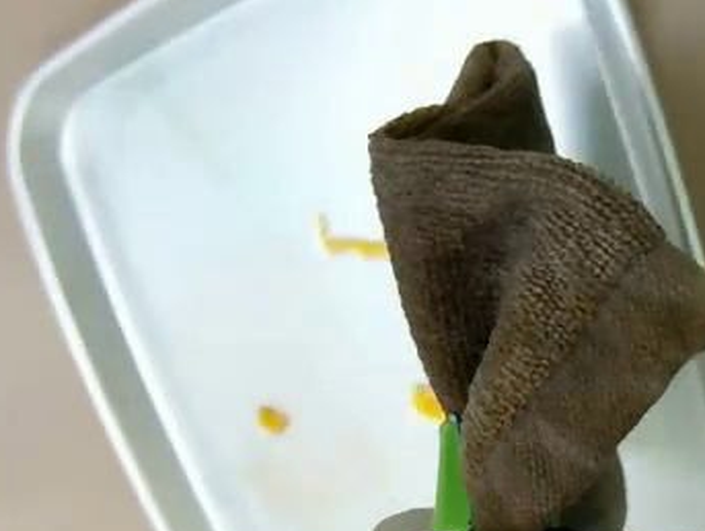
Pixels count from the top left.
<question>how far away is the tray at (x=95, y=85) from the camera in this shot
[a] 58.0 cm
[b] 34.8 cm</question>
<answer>[b] 34.8 cm</answer>
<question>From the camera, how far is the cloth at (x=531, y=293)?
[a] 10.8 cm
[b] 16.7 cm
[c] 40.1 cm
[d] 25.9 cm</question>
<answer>[a] 10.8 cm</answer>
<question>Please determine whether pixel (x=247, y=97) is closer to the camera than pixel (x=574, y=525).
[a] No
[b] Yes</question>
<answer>[a] No</answer>
